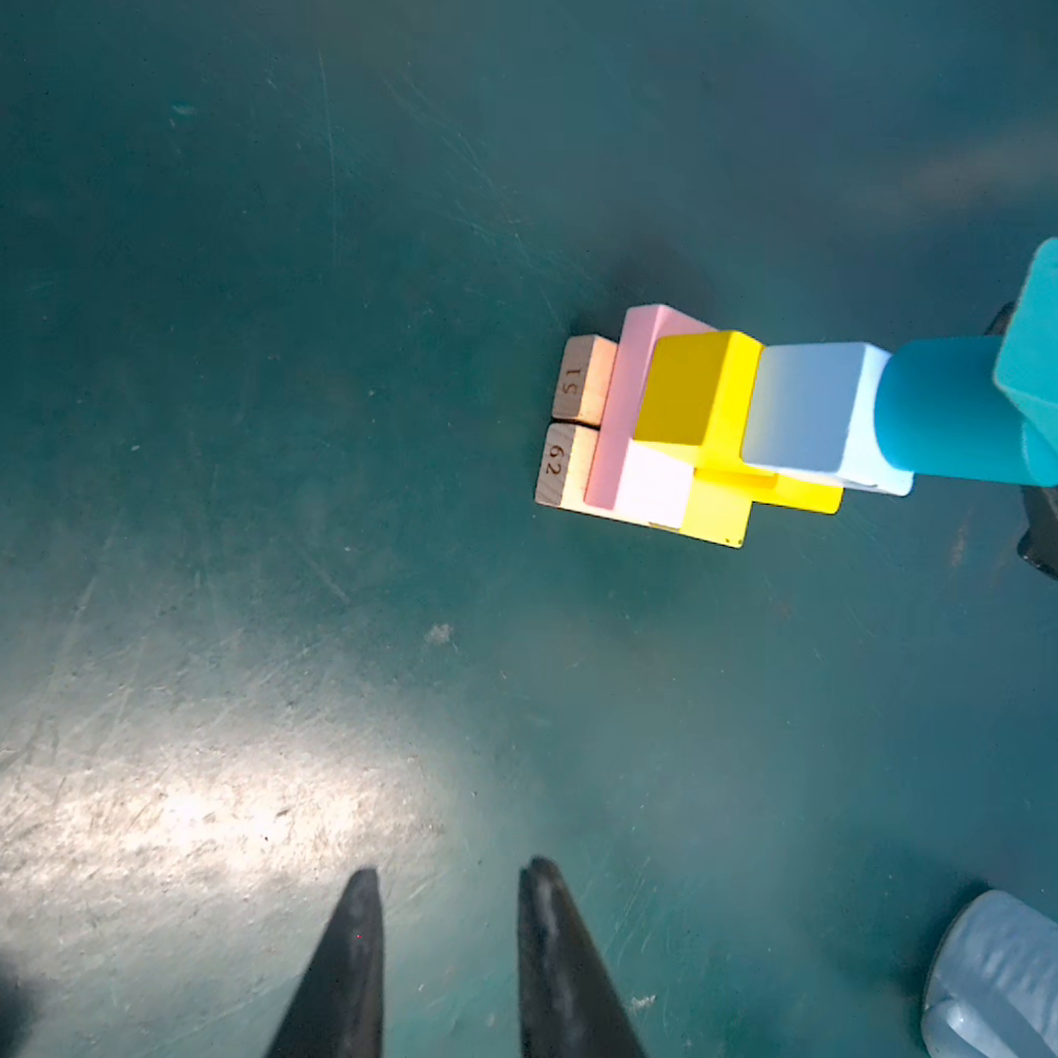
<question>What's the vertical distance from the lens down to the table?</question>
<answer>189 mm</answer>
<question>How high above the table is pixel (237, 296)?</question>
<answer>0 mm</answer>
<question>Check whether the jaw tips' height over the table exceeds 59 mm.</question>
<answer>yes</answer>
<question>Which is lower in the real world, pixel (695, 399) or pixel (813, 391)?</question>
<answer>pixel (695, 399)</answer>
